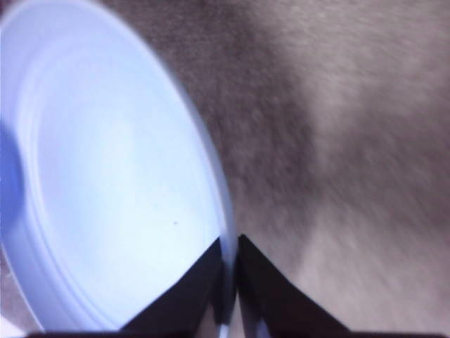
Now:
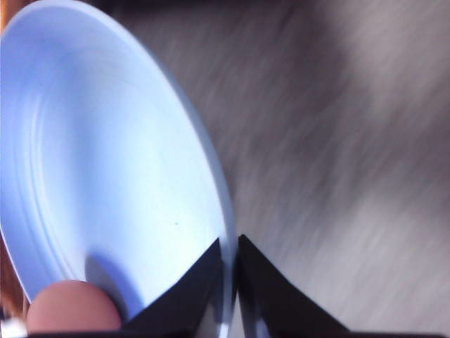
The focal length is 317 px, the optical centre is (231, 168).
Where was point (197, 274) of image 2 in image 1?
on the gripper
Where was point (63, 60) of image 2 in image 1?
out of view
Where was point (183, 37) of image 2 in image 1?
out of view
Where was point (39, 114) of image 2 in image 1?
out of view
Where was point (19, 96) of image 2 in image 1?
out of view
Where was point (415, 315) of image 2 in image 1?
[391, 299]
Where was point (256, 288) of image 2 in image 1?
on the gripper
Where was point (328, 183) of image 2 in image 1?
[305, 154]
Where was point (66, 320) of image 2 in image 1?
out of view
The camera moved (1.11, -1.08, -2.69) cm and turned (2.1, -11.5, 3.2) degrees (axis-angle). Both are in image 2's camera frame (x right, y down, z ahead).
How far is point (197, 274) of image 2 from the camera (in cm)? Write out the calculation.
Match in image 1: it moves with the camera, so can't triangulate
Depth ≈ 9.0 cm
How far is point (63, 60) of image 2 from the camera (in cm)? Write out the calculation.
Match in image 1: out of view, so can't triangulate
Depth ≈ 15.6 cm
